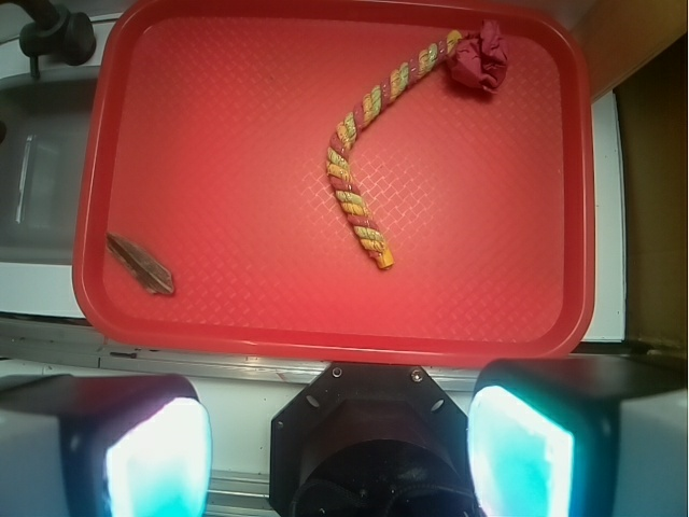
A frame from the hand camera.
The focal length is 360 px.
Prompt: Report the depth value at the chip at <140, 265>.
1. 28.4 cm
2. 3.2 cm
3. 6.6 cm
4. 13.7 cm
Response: 1.

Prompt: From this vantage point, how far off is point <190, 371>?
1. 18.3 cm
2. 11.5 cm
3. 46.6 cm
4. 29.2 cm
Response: 4.

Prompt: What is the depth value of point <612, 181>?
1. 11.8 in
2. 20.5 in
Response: 1.

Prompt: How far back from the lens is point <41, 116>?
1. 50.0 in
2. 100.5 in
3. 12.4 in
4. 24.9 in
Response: 3.

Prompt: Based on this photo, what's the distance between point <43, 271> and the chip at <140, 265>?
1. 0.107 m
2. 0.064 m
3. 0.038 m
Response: 1.

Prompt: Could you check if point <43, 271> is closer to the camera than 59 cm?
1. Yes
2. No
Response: 1.

